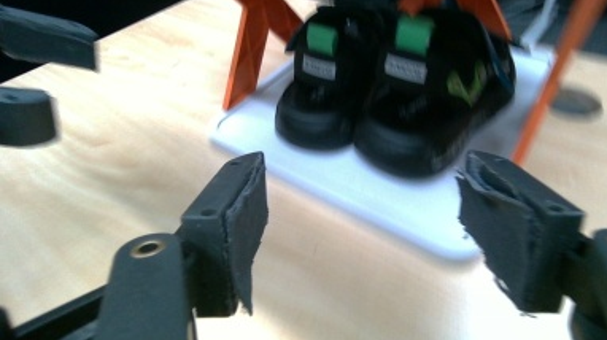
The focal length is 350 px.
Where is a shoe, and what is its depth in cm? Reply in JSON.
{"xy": [445, 85], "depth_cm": 21.0}
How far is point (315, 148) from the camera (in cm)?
26.8
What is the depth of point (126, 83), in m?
0.39
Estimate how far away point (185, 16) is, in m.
0.51
